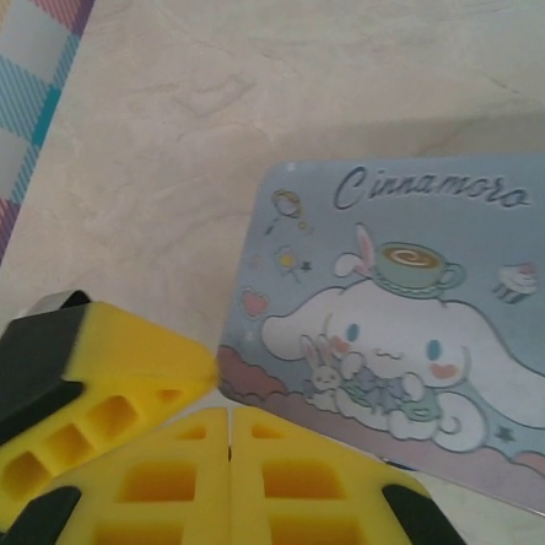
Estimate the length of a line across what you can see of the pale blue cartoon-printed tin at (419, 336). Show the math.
True size ~ 12.8 cm
Endpoints: (419, 160), (419, 469)
Apparent size = 469 - 160 = 309 px
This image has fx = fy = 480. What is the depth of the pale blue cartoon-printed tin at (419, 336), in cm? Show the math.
Distance = focal length * true size / apparent size = 480 * 12.8 / 309 = 19.9 cm
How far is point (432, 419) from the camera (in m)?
0.184
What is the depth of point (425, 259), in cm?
20.1
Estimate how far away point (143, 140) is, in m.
0.480
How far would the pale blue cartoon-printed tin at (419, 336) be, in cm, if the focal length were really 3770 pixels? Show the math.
Distance = focal length * true size / apparent size = 3770 * 12.8 / 309 = 156.2 cm
